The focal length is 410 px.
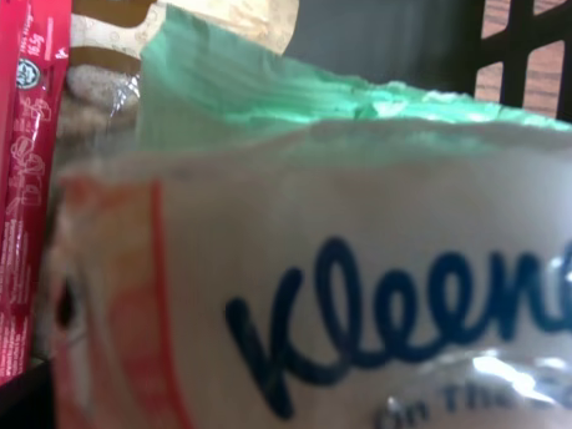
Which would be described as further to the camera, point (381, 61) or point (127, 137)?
point (381, 61)

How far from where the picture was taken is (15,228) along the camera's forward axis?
0.380 feet

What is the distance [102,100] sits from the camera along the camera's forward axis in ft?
0.403

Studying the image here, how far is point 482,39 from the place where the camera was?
0.138 m

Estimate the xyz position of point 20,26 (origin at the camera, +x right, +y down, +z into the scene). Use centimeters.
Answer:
(-7.3, -5.2, 11.5)

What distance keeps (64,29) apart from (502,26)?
0.136 meters

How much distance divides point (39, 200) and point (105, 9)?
6.0 cm

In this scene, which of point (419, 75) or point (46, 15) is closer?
point (46, 15)

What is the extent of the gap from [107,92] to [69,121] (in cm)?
1.4

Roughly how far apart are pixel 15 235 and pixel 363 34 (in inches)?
5.17

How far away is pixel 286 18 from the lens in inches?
5.58

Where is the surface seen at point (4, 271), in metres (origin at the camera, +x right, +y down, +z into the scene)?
(-0.078, 0.016, 0.115)

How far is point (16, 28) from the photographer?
11.5 centimetres

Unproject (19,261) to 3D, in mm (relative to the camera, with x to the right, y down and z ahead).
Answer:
(-74, 13, 116)

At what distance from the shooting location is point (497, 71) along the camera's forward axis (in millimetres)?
132

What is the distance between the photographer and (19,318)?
4.60 inches

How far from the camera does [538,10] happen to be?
11.5 centimetres

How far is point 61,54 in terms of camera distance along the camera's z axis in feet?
0.390

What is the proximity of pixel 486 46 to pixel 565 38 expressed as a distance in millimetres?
34

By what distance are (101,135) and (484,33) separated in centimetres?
13.2

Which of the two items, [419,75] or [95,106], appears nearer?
[95,106]
